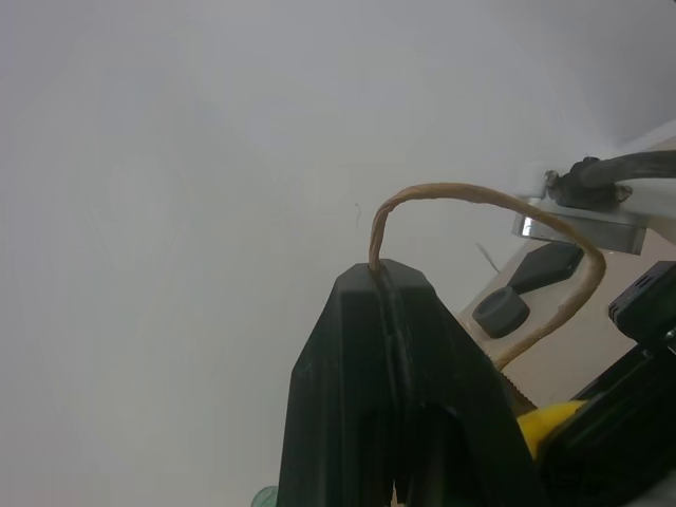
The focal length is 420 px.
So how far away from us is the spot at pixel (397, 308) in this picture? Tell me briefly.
The spot at pixel (397, 308) lies at roughly 7.0 cm from the camera.

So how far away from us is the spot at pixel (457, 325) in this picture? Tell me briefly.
The spot at pixel (457, 325) lies at roughly 7.1 cm from the camera.

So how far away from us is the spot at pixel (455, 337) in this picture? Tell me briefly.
The spot at pixel (455, 337) lies at roughly 6.7 cm from the camera.

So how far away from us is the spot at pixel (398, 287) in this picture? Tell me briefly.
The spot at pixel (398, 287) lies at roughly 7.5 cm from the camera.

